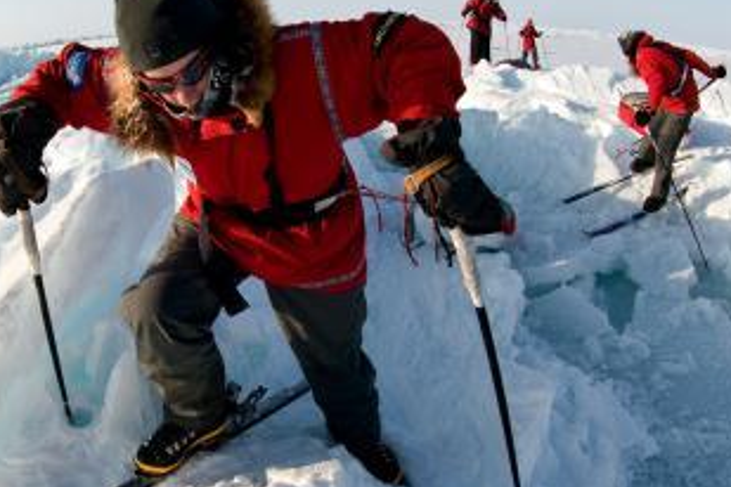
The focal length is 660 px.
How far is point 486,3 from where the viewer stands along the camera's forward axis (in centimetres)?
1260

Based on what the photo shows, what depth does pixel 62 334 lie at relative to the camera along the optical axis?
108 inches

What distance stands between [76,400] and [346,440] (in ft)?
3.99

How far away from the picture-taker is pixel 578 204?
275 inches

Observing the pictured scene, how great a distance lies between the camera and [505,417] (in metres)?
2.45

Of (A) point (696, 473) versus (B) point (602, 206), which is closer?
(A) point (696, 473)

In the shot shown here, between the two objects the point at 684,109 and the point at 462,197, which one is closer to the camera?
the point at 462,197

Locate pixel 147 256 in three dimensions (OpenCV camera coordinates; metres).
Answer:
(-1.06, 0.06, 3.09)

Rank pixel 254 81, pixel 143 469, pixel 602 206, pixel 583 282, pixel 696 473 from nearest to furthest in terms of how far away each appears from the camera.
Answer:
pixel 254 81
pixel 143 469
pixel 696 473
pixel 583 282
pixel 602 206

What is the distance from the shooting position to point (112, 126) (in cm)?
215

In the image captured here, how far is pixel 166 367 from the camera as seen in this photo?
233cm

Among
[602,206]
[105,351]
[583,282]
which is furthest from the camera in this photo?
[602,206]

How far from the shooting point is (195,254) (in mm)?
2388

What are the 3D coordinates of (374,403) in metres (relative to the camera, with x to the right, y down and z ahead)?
(0.02, 0.63, 2.66)

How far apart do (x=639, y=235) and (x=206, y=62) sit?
17.5ft

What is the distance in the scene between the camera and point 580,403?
3.70 metres

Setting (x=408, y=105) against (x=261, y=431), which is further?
(x=261, y=431)

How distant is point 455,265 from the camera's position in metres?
4.30

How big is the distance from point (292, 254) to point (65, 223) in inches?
50.0

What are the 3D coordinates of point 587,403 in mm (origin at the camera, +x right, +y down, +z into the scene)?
(1123, 836, 3727)

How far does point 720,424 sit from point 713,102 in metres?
7.73

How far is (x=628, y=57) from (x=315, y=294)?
19.6 feet

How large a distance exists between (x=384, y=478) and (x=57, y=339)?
1506 millimetres
